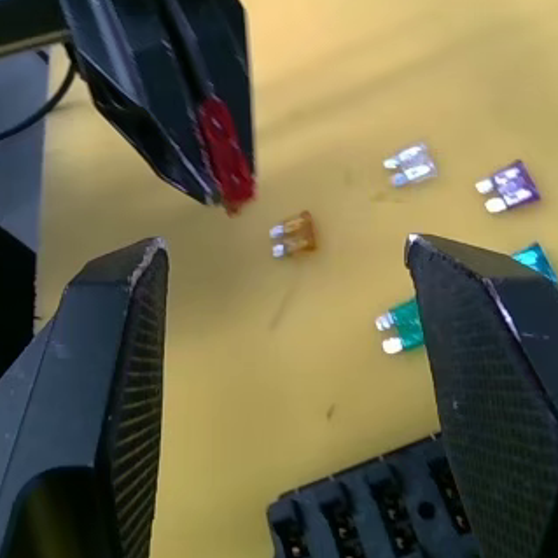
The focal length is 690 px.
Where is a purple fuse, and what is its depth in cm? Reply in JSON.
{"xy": [513, 186], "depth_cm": 25.2}
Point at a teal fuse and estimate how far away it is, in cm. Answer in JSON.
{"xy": [399, 322], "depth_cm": 24.3}
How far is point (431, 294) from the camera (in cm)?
9.8
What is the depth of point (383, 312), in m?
0.251
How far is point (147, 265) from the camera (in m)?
0.086
